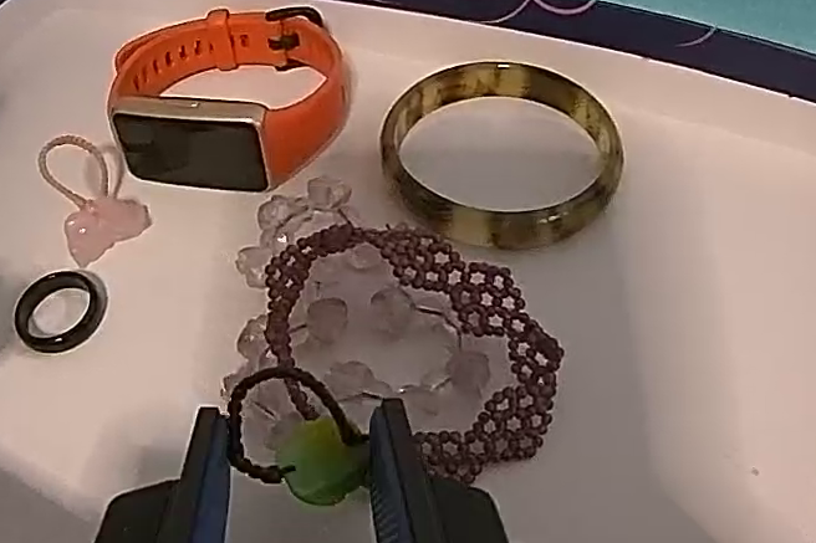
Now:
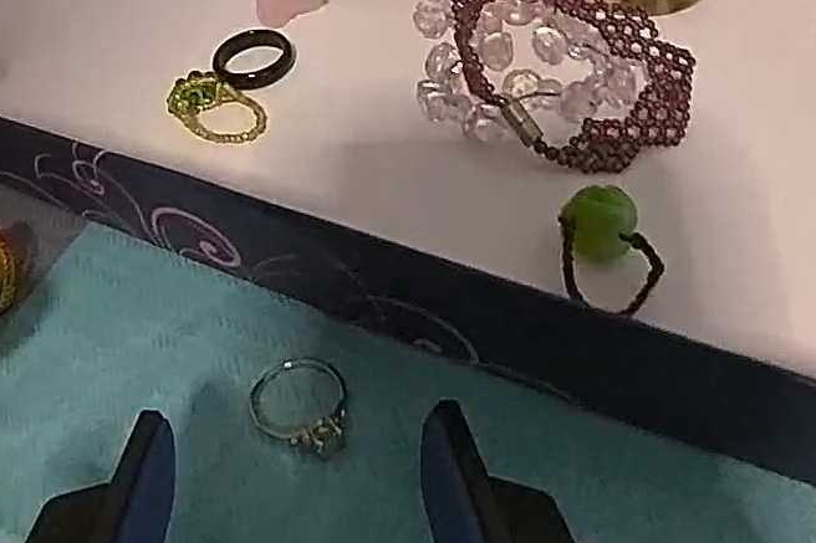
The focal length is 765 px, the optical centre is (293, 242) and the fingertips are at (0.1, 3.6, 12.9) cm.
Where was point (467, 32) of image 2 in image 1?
[288, 304]
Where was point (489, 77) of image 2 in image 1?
[309, 368]
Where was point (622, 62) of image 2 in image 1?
[475, 345]
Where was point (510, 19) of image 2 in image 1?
[348, 269]
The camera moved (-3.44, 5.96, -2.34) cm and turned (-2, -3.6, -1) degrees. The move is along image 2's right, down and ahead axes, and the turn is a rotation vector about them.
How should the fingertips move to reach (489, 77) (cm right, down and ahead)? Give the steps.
In image 1: (309, 368)
Lens distortion: small
With the camera's turn undone = (309, 368) rotated by (2, 3.6, 1) degrees = (355, 342)
Disparity in y = 342 - 77 = 265 px
Pixels from centre = 342 - 242 = 100 px
Depth = (focal length × move down - pixels from centre × move ahead) / disparity = (765 × 5.96 - 100 × (-2.34)) / 265 = (4559.4 - (-234)) / 265 = 4793.4 / 265 = 18.1 cm
Right of the camera ≈ 4.8 cm
Down from the camera ≈ -4.1 cm
From the fingertips = (right, down, depth) - fingertips = (4.8, -4.1, 18.1) - (0.1, 3.6, 12.9) = (4.7, -7.7, 5.2) cm
Would closing now pinch that exact spot? no
